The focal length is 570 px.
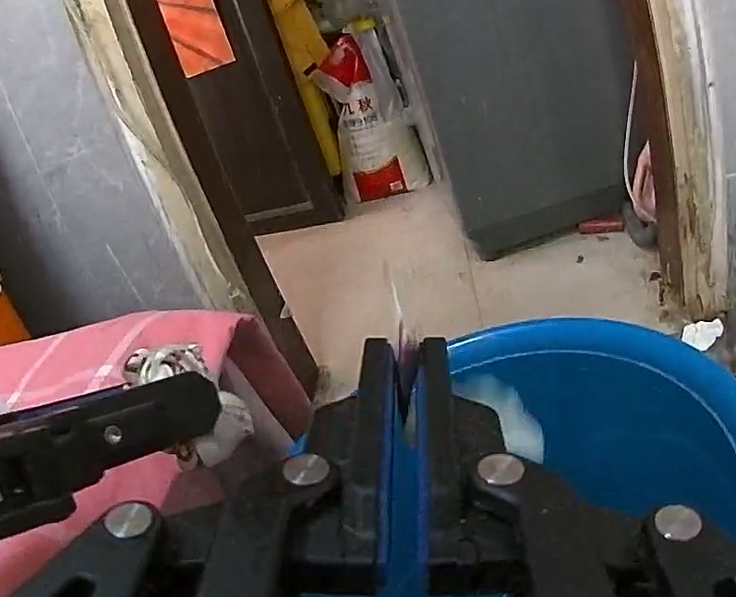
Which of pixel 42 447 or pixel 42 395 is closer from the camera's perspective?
pixel 42 447

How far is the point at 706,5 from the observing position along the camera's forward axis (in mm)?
535

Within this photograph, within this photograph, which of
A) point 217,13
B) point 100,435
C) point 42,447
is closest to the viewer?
point 42,447

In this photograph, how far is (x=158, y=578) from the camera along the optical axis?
67 mm

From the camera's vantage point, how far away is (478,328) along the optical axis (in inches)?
40.48

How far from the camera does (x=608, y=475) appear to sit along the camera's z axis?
0.362 meters

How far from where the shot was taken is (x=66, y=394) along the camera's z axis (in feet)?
0.953

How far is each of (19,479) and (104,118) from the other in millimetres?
690

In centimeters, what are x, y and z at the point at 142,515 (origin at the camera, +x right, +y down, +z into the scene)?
(-3.2, 3.1, 7.2)

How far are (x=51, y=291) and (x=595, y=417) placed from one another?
0.815 meters

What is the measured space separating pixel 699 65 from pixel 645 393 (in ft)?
1.714

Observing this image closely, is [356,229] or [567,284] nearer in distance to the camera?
[567,284]

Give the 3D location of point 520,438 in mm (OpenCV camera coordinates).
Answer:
(98, 94, 357)

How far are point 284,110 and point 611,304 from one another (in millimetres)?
995

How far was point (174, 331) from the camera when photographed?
32.5 centimetres

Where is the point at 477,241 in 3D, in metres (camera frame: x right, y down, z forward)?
(0.226, -0.117, 1.153)

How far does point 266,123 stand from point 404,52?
0.568 metres

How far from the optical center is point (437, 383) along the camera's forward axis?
106 mm

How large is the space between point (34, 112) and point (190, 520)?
30.65 inches

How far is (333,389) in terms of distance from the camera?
1038 millimetres

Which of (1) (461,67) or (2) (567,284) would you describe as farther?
(2) (567,284)

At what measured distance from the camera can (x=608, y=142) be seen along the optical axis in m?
1.029

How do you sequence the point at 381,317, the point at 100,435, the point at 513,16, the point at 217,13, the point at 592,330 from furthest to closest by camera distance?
the point at 217,13, the point at 381,317, the point at 513,16, the point at 592,330, the point at 100,435
